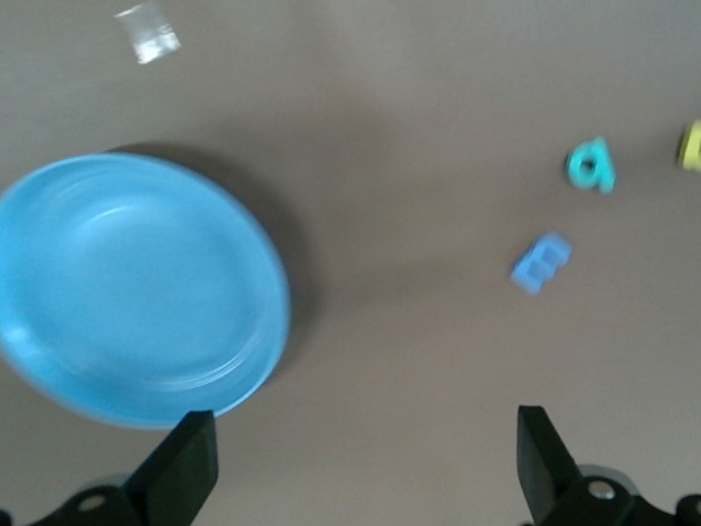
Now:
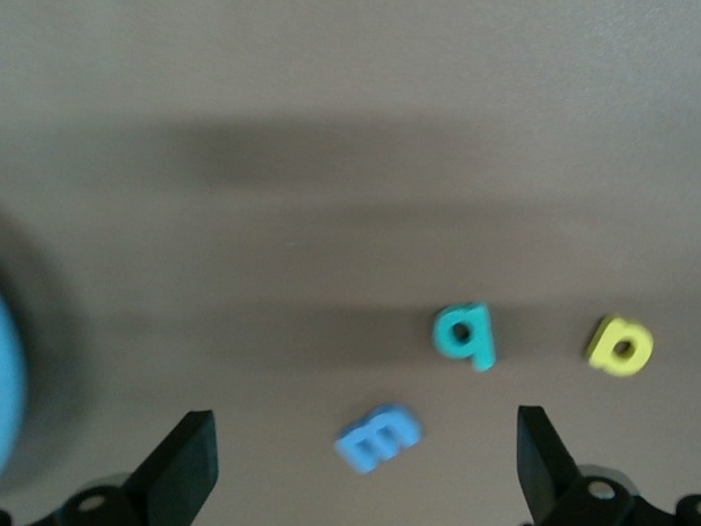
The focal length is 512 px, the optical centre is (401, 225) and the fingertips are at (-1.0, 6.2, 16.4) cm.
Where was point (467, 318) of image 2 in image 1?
[592, 152]
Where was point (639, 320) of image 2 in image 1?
out of view
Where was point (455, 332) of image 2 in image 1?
[584, 168]
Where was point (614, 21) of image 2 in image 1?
out of view
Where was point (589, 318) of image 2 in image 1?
[677, 127]
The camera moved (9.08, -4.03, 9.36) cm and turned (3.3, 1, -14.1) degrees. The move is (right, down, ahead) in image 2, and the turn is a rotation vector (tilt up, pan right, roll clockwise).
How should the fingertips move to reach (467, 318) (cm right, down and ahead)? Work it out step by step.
In image 1: (592, 152)
Lens distortion: small
Without the rotation = (592, 152) rotated by (-3.3, -1, 14.1) degrees = (590, 229)
Disparity in x = 590 - 467 = 123 px
Pixels from centre = 590 - 401 = 189 px
Depth = (focal length * move right - pixels from centre * move ahead) / disparity = (512 * 9.08 - 189 * 9.36) / 123 = (4648.96 - 1769.04) / 123 = 2879.92 / 123 = 23.4 cm
Right of the camera = (x - centre x) * depth / focal length = (467 - 401) * 23.4 / 512 = 3.0 cm
Down from the camera = (y - centre y) * depth / focal length = (318 - 225) * 23.4 / 512 = 4.3 cm
From the fingertips = (right, down, depth) - fingertips = (3.0, 4.3, 23.4) - (-1.0, 6.2, 16.4) = (4.0, -1.9, 7.0) cm
Would closing now pinch that exact spot? no
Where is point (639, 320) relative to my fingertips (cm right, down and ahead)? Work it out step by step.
In image 1: out of view, so can't triangulate
Estimated depth: about 23.5 cm
Right of the camera: about 11.1 cm
Down from the camera: about 4.4 cm
From the fingertips = (right, down, depth) - fingertips = (11.1, 4.4, 23.5) - (-1.0, 6.2, 16.4) = (12.1, -1.8, 7.1) cm
Would closing now pinch that exact spot? no
